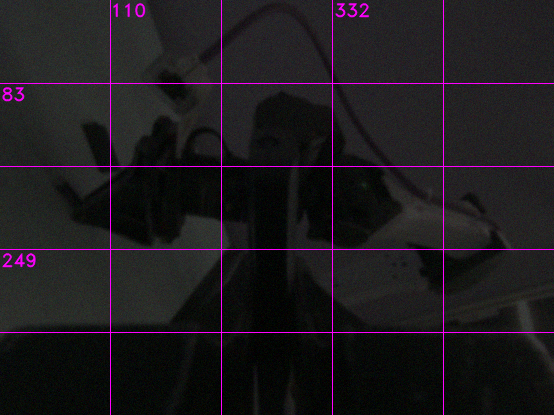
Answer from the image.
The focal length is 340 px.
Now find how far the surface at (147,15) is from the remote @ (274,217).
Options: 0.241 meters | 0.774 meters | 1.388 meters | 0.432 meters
0.774 meters
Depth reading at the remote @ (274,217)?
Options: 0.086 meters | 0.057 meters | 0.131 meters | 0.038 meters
0.086 meters
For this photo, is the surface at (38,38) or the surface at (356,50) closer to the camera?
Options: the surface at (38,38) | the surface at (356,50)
the surface at (38,38)
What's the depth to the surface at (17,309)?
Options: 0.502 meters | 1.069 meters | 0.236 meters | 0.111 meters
0.236 meters
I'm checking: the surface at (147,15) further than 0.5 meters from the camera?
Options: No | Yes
Yes
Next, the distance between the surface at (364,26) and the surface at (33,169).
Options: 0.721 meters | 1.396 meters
0.721 meters
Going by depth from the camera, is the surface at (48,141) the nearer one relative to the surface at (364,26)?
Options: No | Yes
Yes
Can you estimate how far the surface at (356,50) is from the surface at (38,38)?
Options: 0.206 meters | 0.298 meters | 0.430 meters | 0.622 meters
0.622 meters
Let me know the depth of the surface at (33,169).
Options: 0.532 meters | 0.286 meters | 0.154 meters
0.286 meters
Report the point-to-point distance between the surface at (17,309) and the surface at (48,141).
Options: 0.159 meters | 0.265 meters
0.159 meters
